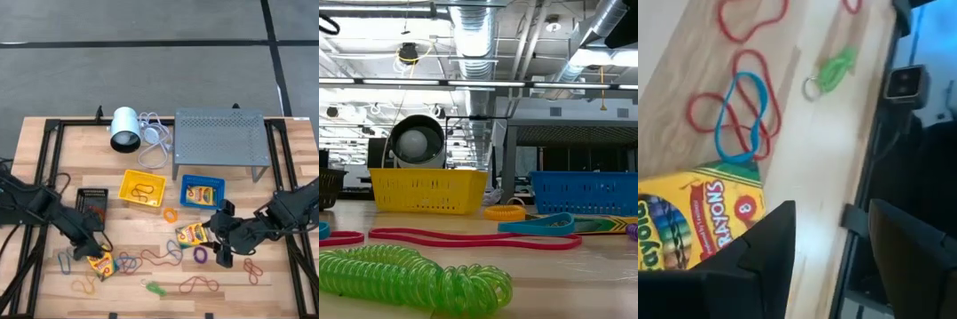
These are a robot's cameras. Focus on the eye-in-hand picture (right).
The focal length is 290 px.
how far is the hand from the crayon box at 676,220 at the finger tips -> 109 millimeters
